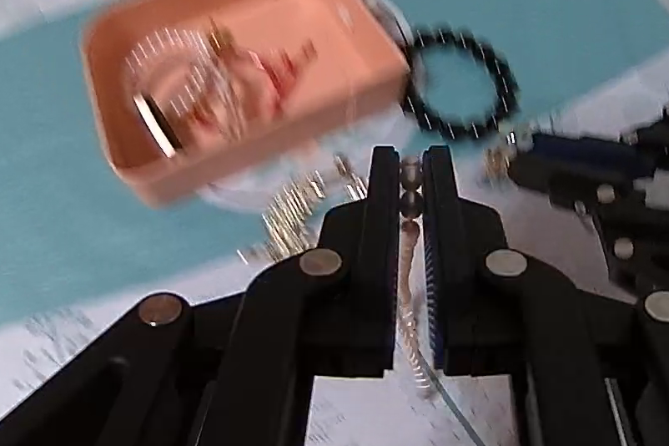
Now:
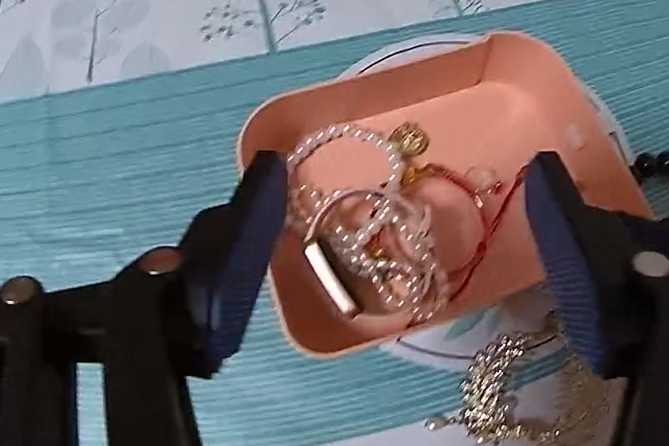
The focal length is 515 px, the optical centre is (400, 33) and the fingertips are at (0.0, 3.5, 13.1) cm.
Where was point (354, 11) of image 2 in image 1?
out of view
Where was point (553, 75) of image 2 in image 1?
out of view
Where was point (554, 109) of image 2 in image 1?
[331, 1]
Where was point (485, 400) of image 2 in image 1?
[284, 228]
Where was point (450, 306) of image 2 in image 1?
[251, 148]
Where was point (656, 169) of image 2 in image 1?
[431, 40]
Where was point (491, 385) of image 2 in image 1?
[291, 214]
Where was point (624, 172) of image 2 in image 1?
[385, 40]
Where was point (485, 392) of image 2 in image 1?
[286, 220]
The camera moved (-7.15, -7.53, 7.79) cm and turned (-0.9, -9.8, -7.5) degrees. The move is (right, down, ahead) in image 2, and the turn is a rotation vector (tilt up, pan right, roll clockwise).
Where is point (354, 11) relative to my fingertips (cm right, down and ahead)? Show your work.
Match in image 1: out of view, so can't triangulate
Depth by eye ≈ 34.7 cm
Right of the camera = (x − centre x) × depth / focal length = (354 − 400) × 34.7 / 515 = -3.1 cm
Down from the camera = (y − centre y) × depth / focal length = (11 − 33) × 34.7 / 515 = -1.5 cm
Offset = (right, down, depth) − fingertips = (-3.1, -1.5, 34.7) − (0.0, 3.5, 13.1) = (-3.1, -5.0, 21.6) cm
If I closed now, would that point be between the fingertips? no
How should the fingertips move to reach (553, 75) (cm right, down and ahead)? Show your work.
Match in image 1: out of view, so can't triangulate
Depth by eye ≈ 27.7 cm
Right of the camera ≈ 8.5 cm
Down from the camera ≈ 2.3 cm
Offset = (right, down, depth) − fingertips = (8.5, 2.3, 27.7) − (0.0, 3.5, 13.1) = (8.5, -1.2, 14.6) cm
If I closed now, would that point be between the fingertips? no
